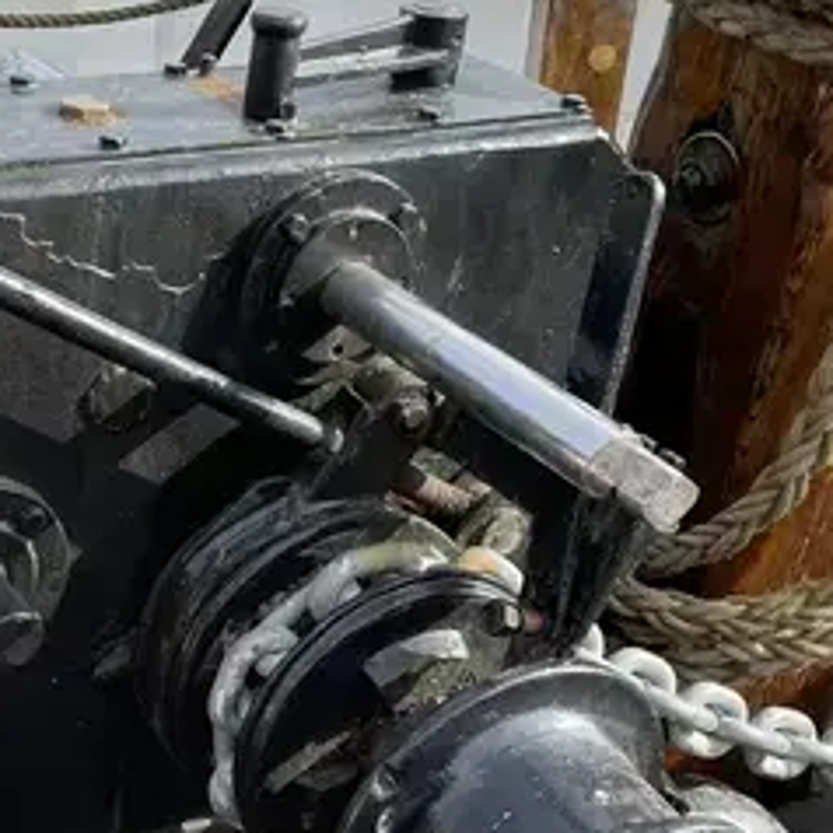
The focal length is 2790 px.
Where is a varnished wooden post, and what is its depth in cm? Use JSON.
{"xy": [792, 274], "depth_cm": 241.8}
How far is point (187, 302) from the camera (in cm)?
213.8
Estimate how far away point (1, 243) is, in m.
2.04
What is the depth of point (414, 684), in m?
2.16
